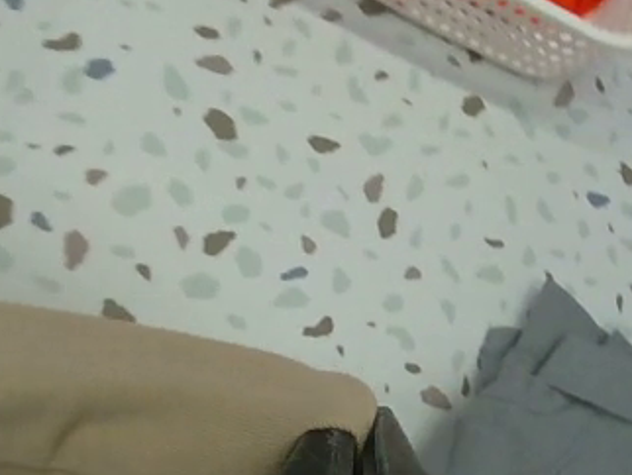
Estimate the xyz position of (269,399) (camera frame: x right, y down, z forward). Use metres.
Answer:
(-0.009, 0.030, 0.144)

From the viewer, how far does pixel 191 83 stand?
458 millimetres

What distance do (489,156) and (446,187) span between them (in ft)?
0.144

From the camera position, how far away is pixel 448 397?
17.53 inches

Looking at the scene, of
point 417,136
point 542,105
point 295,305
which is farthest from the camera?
point 542,105

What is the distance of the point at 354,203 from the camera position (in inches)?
18.42

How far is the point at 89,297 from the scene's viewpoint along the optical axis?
39.7cm

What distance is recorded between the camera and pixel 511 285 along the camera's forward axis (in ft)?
1.596

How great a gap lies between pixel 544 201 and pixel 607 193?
0.056 meters

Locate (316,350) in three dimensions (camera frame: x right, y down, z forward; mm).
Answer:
(1, 63, 429)

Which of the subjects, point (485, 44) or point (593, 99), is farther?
point (593, 99)

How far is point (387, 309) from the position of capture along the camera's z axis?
0.451 metres

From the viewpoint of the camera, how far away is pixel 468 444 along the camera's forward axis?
403 millimetres

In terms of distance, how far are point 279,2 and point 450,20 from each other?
10.8cm

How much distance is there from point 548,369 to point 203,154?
236 mm

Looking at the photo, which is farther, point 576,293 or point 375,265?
point 576,293

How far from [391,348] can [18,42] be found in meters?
0.260

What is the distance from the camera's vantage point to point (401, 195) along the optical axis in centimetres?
48.1

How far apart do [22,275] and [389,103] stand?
0.244 m

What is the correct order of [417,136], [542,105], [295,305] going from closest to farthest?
[295,305], [417,136], [542,105]

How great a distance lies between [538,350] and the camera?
0.460 m

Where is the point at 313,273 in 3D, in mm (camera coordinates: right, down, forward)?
(-1, 21, 443)
